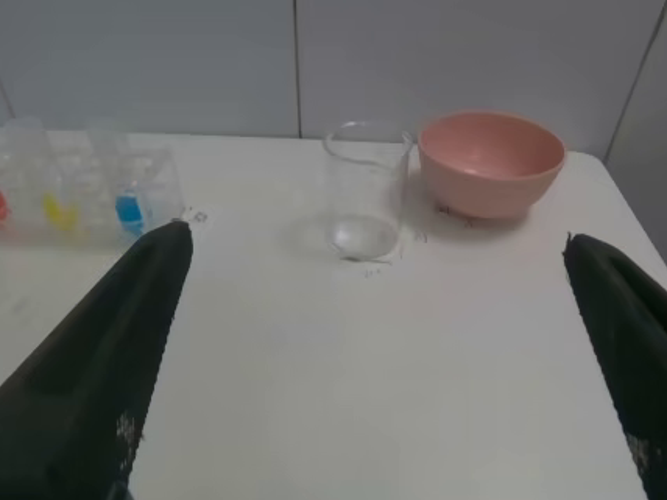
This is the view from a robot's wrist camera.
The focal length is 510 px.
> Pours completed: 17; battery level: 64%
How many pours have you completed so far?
17 pours
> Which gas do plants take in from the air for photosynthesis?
Carbon dioxide
> What is the distance between the camera and the spot at [128, 200]? (Unit: cm)
47.0 centimeters
> what is distance of pixel [642, 349] to the camera
(Unit: cm)
8.9 centimeters
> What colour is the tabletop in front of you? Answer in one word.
White
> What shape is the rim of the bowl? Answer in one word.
Round
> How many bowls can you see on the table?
There is one bowl on the table.
